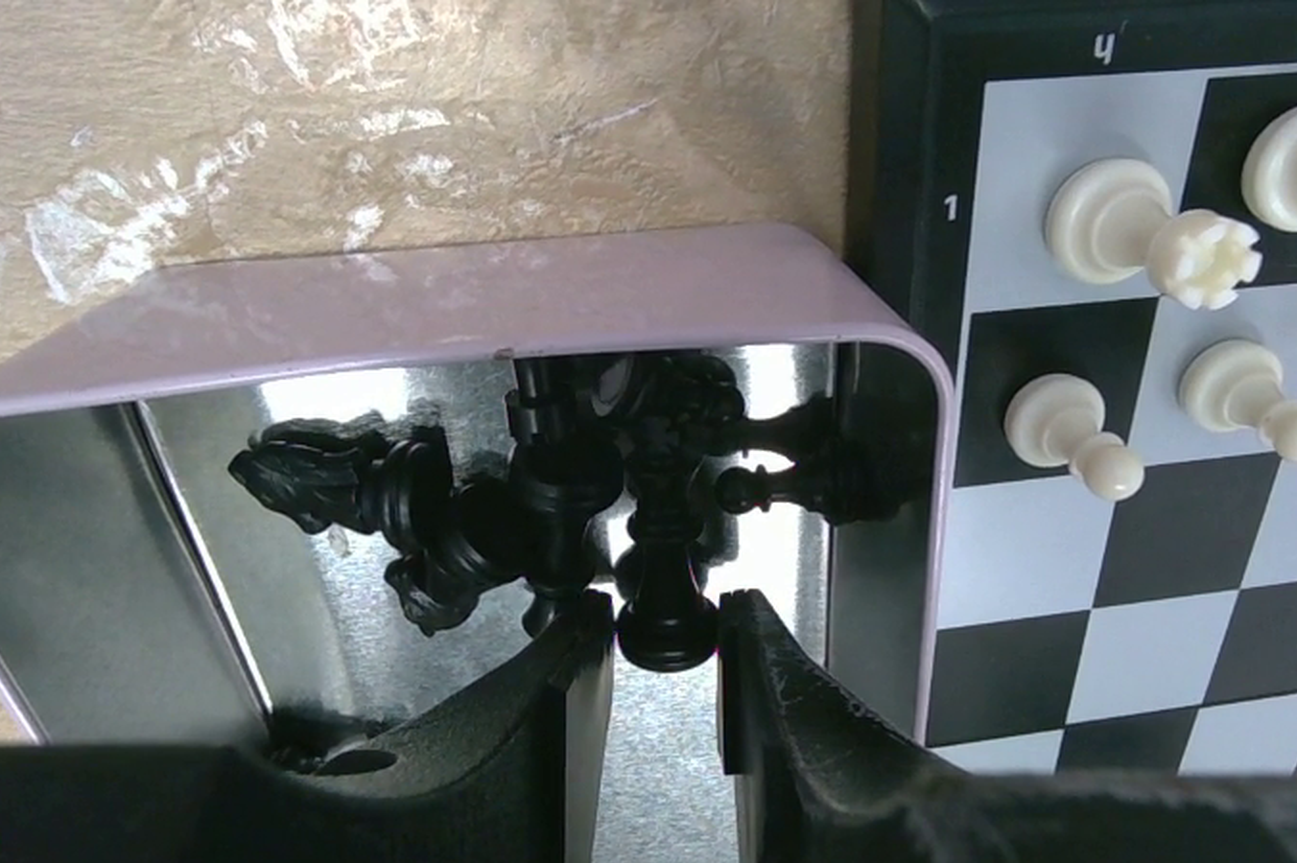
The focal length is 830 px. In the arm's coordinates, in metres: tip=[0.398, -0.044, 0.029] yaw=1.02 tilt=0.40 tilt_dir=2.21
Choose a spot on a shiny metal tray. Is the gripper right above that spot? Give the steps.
Shiny metal tray: at (167, 622)
Spot straight below the gripper: (677, 607)
Offset right in the image ~ -0.084 m
Offset up in the image ~ 0.006 m
Image right, in the arm's axes = (cos(yaw), sin(yaw)) = (cos(1.02), sin(1.02)) = (0.523, 0.852)
Image up, in the arm's axes = (-sin(yaw), cos(yaw)) = (-0.852, 0.523)
Move = offset right * image right + offset up * image up = -0.084 * (0.523, 0.852) + 0.006 * (-0.852, 0.523) = (-0.049, -0.068) m
Goal = tip + move = (0.398, -0.044) + (-0.049, -0.068) = (0.349, -0.112) m
Distance to move = sqrt((-0.049)**2 + (-0.068)**2) = 0.084 m
Lined up (within 0.02 m)? 0.084 >= 0.02, so no
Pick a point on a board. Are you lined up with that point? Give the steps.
Board: at (1253, 622)
Spot straight below the gripper: (677, 607)
Offset right in the image ~ 0.119 m
Offset up in the image ~ -0.014 m
Image right, in the arm's axes = (cos(yaw), sin(yaw)) = (cos(1.02), sin(1.02)) = (0.523, 0.852)
Image up, in the arm's axes = (-sin(yaw), cos(yaw)) = (-0.852, 0.523)
Move = offset right * image right + offset up * image up = 0.119 * (0.523, 0.852) + (-0.014) * (-0.852, 0.523) = (0.074, 0.094) m
Goal = tip + move = (0.398, -0.044) + (0.074, 0.094) = (0.472, 0.050) m
Distance to move = sqrt(0.074**2 + 0.094**2) = 0.120 m
Lined up (within 0.02 m)? 0.120 >= 0.02, so no
